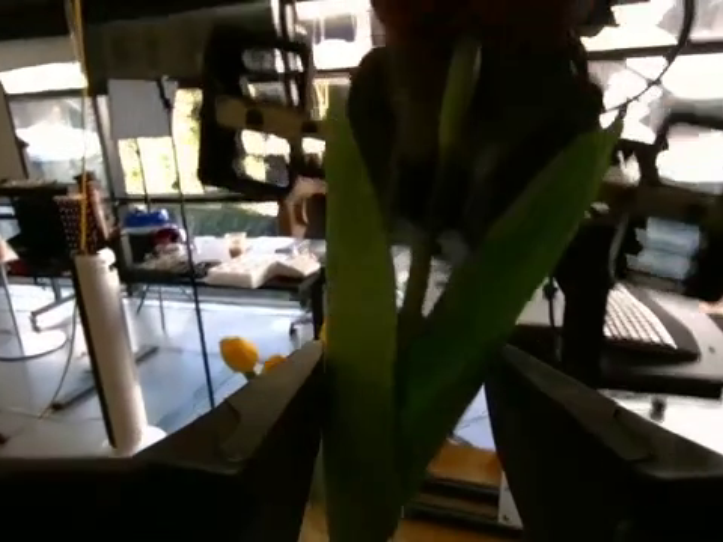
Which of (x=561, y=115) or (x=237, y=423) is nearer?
(x=237, y=423)

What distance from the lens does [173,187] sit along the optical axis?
343.5 centimetres

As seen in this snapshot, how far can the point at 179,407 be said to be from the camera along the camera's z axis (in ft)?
8.328

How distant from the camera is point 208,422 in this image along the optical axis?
2.61 inches

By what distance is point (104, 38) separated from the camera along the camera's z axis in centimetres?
345.0

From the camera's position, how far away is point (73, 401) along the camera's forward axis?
2612 millimetres

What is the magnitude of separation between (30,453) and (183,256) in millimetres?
1119

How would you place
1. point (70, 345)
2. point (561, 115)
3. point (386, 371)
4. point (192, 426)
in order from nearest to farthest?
point (192, 426), point (386, 371), point (561, 115), point (70, 345)

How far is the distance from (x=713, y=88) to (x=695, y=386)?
2.578 metres

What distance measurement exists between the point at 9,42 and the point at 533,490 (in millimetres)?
4893

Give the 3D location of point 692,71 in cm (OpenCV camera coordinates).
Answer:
(183.4, -110.8, 266.9)

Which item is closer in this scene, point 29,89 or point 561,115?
point 561,115

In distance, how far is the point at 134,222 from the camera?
2.594m

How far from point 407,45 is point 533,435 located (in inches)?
4.36

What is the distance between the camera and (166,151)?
336.9 cm

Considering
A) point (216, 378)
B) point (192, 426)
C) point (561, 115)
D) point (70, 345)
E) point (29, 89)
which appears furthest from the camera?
point (29, 89)

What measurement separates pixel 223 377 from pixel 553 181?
290.1 cm

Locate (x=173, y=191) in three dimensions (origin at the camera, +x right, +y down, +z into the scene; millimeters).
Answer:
(-1324, -557, 3443)

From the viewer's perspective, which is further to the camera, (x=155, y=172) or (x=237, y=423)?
(x=155, y=172)

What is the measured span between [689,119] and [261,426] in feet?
0.572

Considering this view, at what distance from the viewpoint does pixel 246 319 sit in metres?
3.512

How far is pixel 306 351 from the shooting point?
3.72 inches

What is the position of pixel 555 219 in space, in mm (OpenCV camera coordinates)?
(41, -11, 102)
